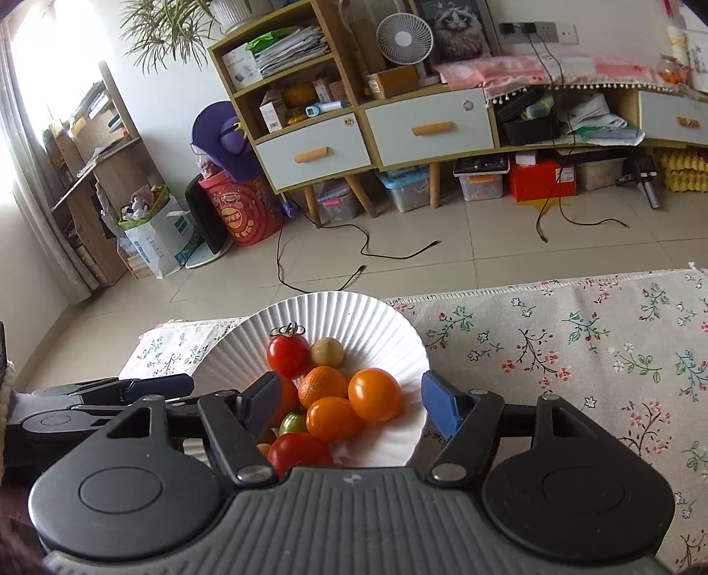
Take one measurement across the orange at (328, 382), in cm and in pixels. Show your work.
True span: about 3.4 cm
Edge pixels: (298, 391), (345, 378)
Span in the image = sqrt((345 - 298)^2 + (391 - 378)^2) = 49 px
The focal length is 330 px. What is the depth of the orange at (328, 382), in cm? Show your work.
Depth = focal length * true span / span in the image = 330 * 3.4 / 49 = 22.9 cm
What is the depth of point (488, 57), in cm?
81.8
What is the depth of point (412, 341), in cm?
21.3
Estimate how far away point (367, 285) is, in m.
0.888
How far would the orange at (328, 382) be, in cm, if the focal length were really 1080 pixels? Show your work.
Depth = focal length * true span / span in the image = 1080 * 3.4 / 49 = 74.9 cm
